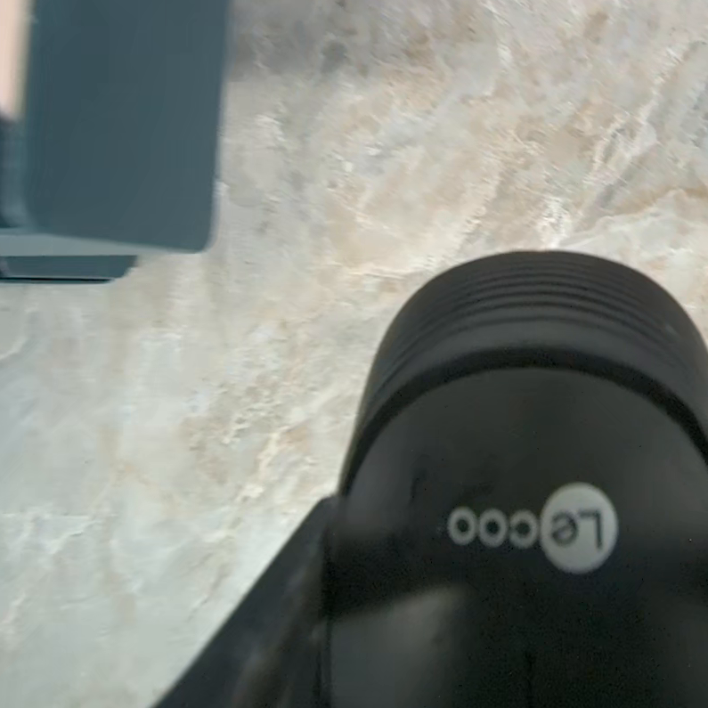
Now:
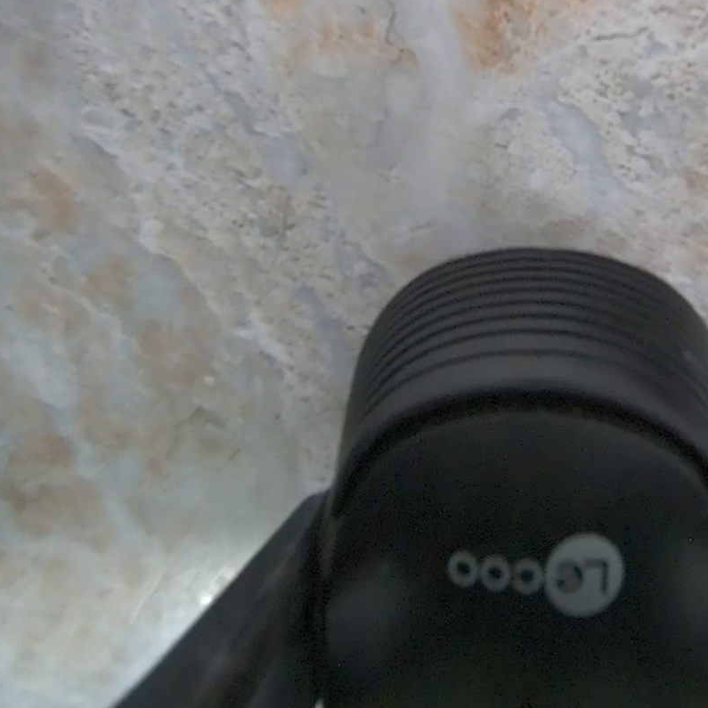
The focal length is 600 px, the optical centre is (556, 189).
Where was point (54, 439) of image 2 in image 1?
[426, 36]
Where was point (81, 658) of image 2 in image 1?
[424, 104]
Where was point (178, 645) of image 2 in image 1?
on the gripper
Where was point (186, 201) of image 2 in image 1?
out of view
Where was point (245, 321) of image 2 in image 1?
[487, 2]
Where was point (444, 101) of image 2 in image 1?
out of view
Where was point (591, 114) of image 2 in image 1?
out of view
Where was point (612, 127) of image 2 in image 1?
out of view
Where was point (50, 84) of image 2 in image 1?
out of view
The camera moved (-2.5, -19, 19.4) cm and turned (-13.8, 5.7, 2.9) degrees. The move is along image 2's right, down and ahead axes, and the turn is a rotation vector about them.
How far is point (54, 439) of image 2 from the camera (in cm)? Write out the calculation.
In image 1: (426, 36)
Lens distortion: small, but non-square pixels can throw off triangulation
Estimated depth ≈ 10.1 cm
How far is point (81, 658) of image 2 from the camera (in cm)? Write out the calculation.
In image 1: (424, 104)
Lens distortion: small, but non-square pixels can throw off triangulation
Estimated depth ≈ 10.4 cm
